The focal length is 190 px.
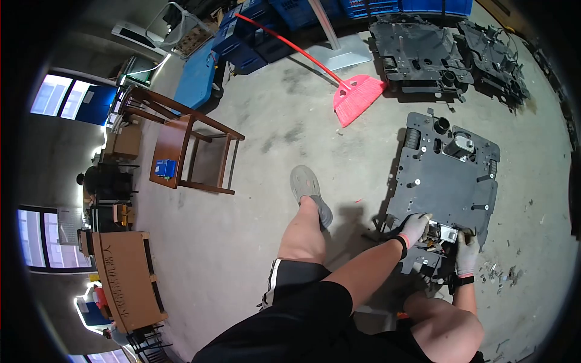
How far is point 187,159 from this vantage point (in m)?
1.277

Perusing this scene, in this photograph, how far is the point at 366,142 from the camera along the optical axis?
0.766 meters

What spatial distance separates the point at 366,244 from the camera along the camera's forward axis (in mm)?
743

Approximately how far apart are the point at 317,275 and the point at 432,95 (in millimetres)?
879

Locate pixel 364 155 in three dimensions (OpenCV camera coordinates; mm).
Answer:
(275, -167, 764)

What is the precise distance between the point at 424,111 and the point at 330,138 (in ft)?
1.541

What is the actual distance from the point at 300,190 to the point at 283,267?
461 mm

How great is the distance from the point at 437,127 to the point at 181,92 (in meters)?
1.629

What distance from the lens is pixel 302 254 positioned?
1.248 ft

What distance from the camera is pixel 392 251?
16.08 inches

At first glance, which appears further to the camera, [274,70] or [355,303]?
[274,70]

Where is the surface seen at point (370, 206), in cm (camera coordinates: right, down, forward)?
(29.0, 5.3, 74.0)

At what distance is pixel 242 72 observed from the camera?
1033 millimetres

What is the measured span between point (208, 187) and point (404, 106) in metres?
1.098

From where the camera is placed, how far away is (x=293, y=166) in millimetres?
900

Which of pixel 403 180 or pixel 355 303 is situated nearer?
pixel 355 303

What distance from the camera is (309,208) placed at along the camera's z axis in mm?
660

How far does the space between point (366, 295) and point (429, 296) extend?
0.492 metres

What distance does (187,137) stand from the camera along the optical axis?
68.8 cm

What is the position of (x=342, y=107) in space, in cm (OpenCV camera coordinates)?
(18.5, -39.1, 76.1)

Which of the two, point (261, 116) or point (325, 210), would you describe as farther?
point (261, 116)

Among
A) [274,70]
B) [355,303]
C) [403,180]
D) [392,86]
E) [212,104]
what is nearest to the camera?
[355,303]

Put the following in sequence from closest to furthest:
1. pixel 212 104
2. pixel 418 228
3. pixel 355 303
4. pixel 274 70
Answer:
pixel 355 303 < pixel 418 228 < pixel 274 70 < pixel 212 104
